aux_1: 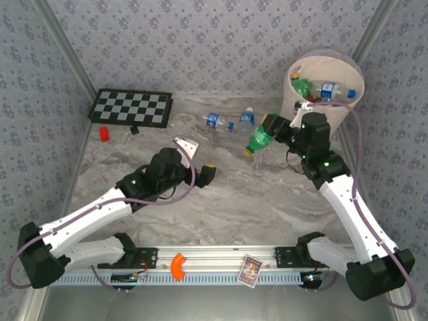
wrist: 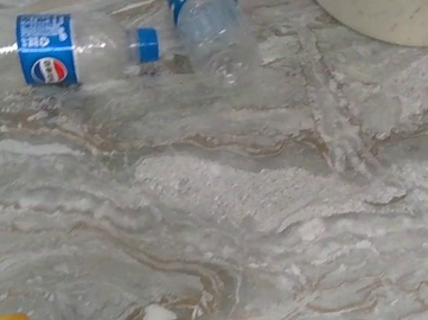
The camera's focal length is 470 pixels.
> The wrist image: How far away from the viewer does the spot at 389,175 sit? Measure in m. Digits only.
0.392
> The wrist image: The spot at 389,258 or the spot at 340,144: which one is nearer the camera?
spot at 389,258
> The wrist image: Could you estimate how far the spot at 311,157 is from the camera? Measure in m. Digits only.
0.399
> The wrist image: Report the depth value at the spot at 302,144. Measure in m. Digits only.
0.407
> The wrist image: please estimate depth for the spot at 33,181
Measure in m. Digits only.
0.374
